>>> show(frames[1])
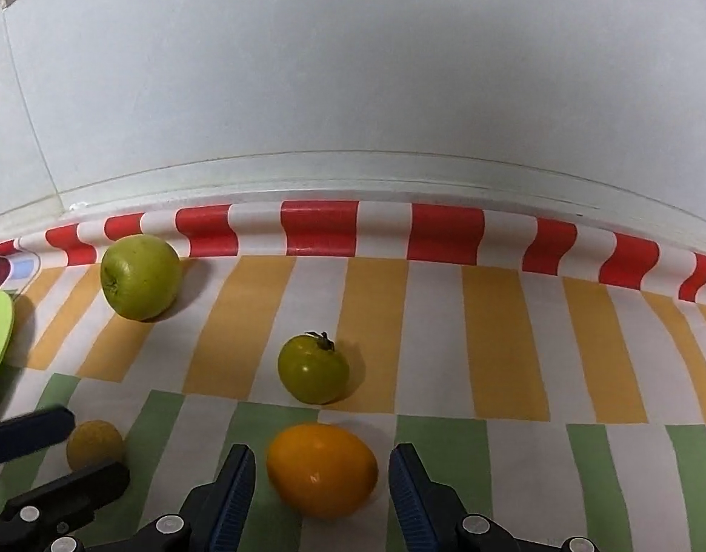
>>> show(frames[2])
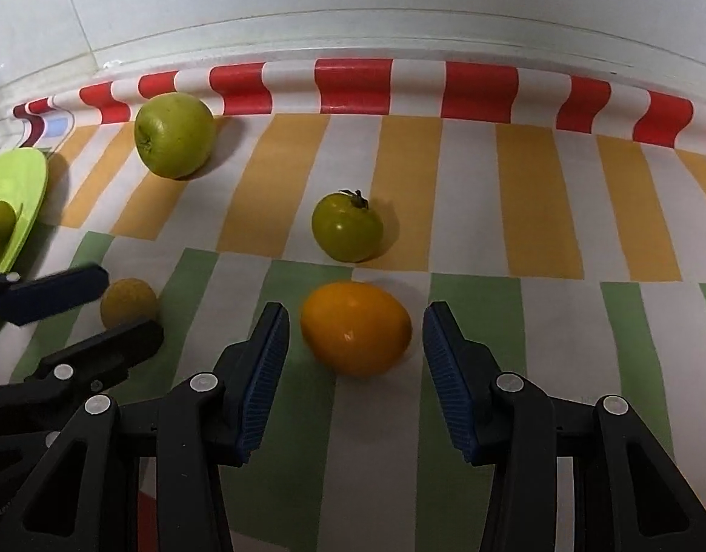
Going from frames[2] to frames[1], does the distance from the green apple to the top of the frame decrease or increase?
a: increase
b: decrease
a: increase
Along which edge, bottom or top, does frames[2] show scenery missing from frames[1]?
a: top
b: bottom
b: bottom
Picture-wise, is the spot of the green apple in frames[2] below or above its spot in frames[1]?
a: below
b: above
b: above
